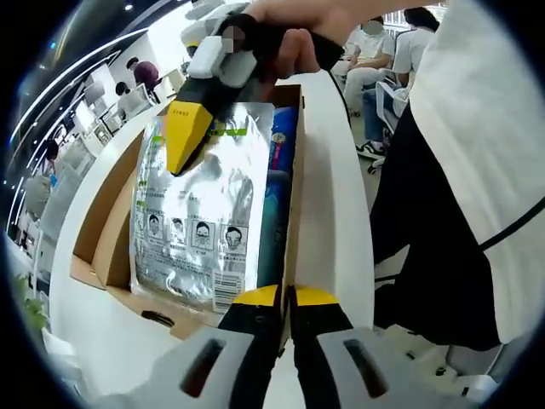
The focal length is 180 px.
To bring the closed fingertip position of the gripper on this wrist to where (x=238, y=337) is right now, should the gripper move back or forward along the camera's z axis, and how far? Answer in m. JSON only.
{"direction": "back", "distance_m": 0.069}

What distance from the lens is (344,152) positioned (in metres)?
0.253

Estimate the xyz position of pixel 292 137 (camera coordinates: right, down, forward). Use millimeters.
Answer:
(12, -82, 197)

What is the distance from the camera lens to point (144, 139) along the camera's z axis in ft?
0.362

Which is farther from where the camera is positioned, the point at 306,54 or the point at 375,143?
the point at 375,143

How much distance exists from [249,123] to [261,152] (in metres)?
0.024

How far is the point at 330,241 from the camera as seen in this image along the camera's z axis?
7.35 inches

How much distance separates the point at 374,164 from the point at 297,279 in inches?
51.64

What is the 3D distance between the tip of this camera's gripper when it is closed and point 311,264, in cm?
6.2

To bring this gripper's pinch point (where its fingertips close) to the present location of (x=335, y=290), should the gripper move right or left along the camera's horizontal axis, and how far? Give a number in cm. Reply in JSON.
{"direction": "right", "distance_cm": 5.5}

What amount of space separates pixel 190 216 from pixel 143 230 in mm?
48

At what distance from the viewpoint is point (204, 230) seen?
108 millimetres

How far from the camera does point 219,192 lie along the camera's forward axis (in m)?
0.108

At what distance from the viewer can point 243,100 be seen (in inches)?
4.72

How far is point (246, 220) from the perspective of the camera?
0.108m

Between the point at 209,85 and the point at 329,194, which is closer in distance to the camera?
the point at 209,85

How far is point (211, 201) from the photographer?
108 millimetres

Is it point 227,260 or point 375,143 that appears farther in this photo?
point 375,143

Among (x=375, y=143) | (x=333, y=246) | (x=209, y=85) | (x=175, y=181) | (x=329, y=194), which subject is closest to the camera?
(x=209, y=85)

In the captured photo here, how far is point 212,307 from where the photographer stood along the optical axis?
110mm

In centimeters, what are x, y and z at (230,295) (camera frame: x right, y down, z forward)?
(-3.4, 5.8, 10.8)

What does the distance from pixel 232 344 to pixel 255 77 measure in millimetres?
172

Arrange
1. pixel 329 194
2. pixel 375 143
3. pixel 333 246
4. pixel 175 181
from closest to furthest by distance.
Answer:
pixel 175 181 → pixel 333 246 → pixel 329 194 → pixel 375 143

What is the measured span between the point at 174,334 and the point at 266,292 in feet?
0.215

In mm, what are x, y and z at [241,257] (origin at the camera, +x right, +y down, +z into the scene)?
(-25, 31, 108)

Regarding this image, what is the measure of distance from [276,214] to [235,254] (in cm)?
6.0

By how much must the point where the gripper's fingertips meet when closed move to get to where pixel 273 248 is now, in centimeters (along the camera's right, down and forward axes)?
(-0.4, -1.8, 2.1)
